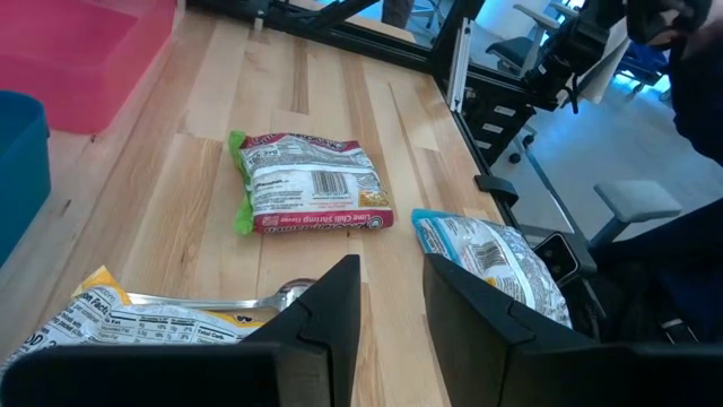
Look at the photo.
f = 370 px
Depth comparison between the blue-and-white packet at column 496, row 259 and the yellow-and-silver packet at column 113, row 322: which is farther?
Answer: The blue-and-white packet
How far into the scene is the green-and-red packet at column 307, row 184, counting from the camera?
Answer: 30.1 cm
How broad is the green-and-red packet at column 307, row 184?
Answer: 11.9 cm
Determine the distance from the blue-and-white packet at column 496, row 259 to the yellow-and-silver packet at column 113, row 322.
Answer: 27.3 cm
